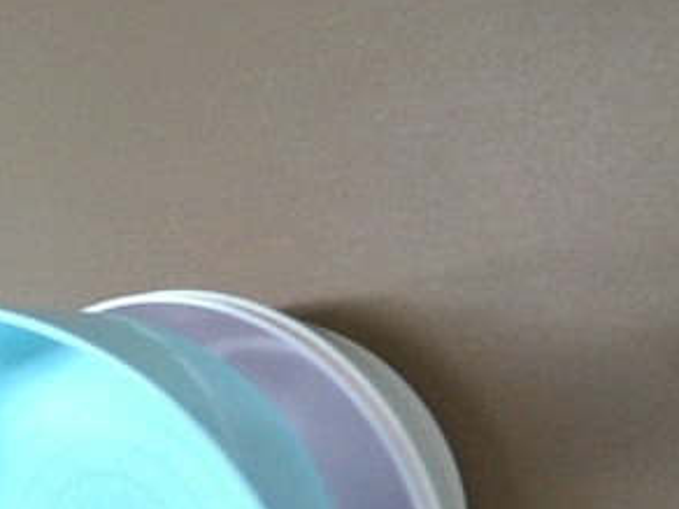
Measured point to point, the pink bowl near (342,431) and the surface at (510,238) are 6.1 centimeters apart.
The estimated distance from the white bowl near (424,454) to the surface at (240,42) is 11.6 centimeters.
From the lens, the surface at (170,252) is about 25.0 centimeters away.
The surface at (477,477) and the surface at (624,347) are 4.8 centimeters apart.
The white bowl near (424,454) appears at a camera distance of 20.6 centimeters.
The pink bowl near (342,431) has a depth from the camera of 21.6 centimeters.
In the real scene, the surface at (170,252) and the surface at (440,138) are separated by 8.3 centimeters, point to point.
